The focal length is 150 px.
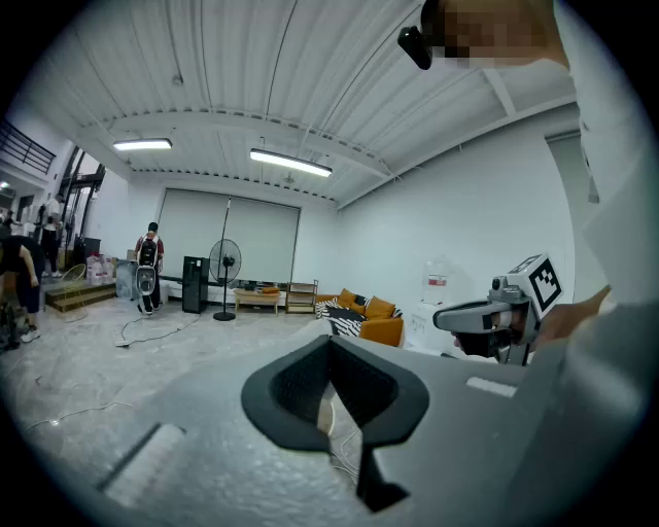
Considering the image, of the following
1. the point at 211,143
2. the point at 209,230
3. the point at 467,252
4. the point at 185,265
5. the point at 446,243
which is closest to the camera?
the point at 467,252

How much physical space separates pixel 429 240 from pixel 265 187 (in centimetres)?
358.7

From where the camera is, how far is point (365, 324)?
69.21 inches

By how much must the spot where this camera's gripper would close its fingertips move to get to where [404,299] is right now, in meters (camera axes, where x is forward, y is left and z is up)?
(1.872, -1.071, -0.496)

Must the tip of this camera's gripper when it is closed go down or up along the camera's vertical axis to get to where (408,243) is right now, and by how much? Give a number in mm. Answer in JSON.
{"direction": "up", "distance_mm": 285}

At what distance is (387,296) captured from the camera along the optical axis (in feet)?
7.418

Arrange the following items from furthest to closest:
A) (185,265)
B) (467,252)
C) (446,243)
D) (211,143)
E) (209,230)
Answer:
(209,230), (185,265), (211,143), (446,243), (467,252)

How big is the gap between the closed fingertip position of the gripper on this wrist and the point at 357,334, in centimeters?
195.3

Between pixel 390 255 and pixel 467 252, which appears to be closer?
pixel 467 252

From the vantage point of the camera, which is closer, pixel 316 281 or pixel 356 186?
pixel 356 186

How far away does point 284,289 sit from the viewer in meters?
3.922

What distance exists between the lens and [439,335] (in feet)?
4.043

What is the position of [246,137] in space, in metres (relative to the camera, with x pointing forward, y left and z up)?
(1.800, 1.196, 1.836)

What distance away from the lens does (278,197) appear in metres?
3.585

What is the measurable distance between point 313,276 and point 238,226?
2237 mm

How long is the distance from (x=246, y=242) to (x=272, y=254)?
2.294ft

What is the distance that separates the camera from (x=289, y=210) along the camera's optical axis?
12.798 ft

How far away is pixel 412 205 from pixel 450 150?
0.924 m

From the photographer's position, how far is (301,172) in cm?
281.7

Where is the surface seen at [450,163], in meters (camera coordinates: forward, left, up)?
(1.445, -1.561, 1.219)

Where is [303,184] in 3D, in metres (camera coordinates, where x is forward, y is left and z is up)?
(3.363, 0.542, 1.745)

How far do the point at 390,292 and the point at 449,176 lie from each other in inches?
70.48

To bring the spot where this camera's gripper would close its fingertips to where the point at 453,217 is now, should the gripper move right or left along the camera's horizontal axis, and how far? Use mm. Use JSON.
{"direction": "right", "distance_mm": 1442}

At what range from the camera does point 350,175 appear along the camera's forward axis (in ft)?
9.022

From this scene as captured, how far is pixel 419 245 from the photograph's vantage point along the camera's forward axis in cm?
186.1

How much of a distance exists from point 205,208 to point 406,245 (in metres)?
4.316

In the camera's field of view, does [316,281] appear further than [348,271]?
Yes
